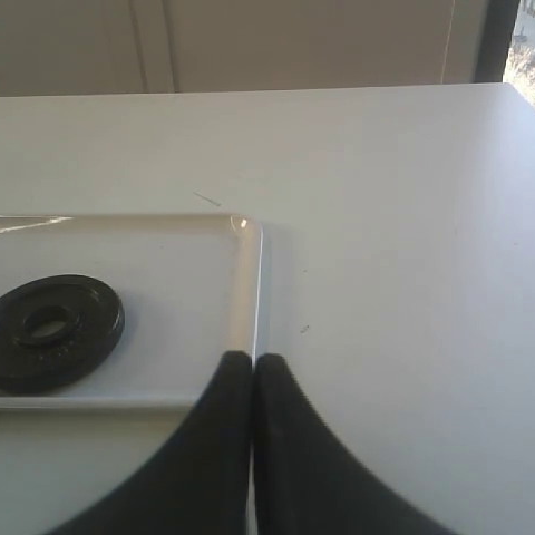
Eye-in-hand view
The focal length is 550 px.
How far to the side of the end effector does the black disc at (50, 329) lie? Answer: It comes to 13.2cm left.
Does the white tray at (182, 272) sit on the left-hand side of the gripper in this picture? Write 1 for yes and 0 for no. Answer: 1
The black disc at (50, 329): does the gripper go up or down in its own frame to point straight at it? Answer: It's down.
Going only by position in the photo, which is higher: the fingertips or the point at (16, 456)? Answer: In the photo, the fingertips appear higher than the point at (16, 456).
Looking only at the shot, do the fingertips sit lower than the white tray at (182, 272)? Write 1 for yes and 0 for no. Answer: 1.
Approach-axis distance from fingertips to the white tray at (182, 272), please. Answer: I'd say 28.6cm.
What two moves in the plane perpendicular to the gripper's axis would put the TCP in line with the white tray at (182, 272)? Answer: Move 5.1cm left and 9.5cm down.
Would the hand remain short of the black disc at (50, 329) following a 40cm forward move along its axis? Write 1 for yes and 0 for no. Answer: 0
